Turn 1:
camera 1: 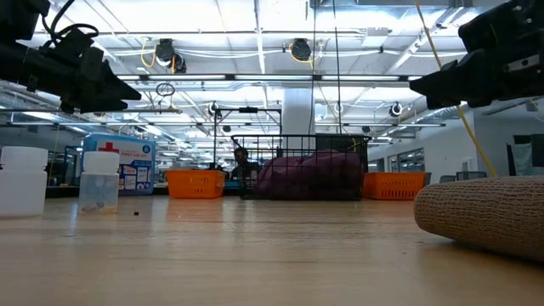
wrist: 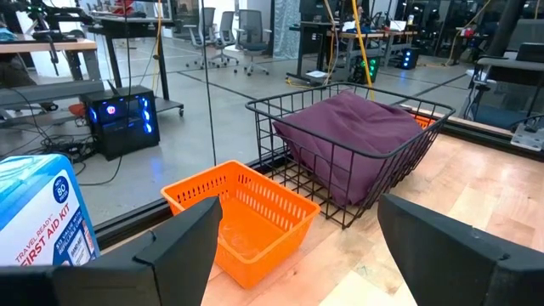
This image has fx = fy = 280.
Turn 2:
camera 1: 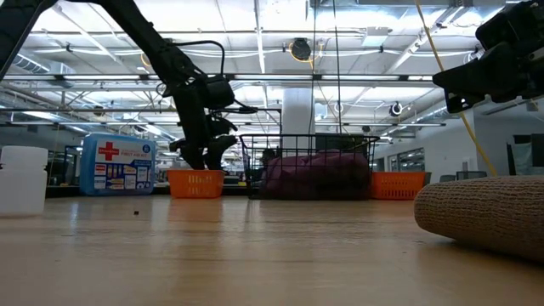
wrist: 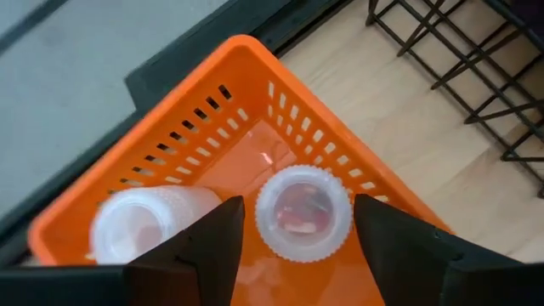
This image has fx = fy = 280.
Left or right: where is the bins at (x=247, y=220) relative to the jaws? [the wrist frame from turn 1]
left
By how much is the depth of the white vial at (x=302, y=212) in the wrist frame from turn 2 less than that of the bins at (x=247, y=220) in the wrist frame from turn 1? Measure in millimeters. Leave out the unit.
260
